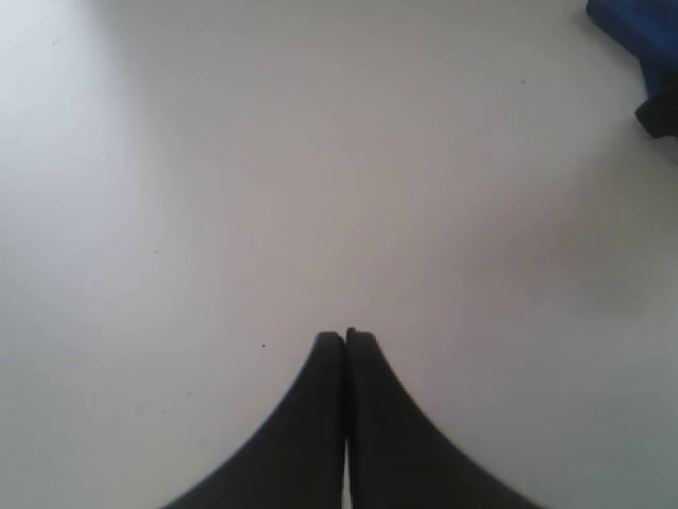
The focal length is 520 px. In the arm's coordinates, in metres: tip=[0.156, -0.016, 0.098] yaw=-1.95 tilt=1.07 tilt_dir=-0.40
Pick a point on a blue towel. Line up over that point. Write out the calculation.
Blue towel: pixel (641, 28)
Going straight down, the gripper lands at: (331, 500)
Error right in the image ≈ 0.220 m
Error up in the image ≈ 0.305 m
Image right, in the arm's axes = (cos(yaw), sin(yaw)) = (cos(-1.95), sin(-1.95)) = (-0.370, -0.929)
Image up, in the arm's axes = (-sin(yaw), cos(yaw)) = (0.929, -0.370)
Move = error right × image right + error up × image up = 0.220 × (-0.370, -0.929) + 0.305 × (0.929, -0.370) = (0.202, -0.317) m
Target = tip + move = (0.156, -0.016) + (0.202, -0.317) = (0.358, -0.333) m
Length of the move = √(0.202² + (-0.317)²) = 0.376 m
Lined up already (within 0.02 m)? 0.376 ≥ 0.02, so no
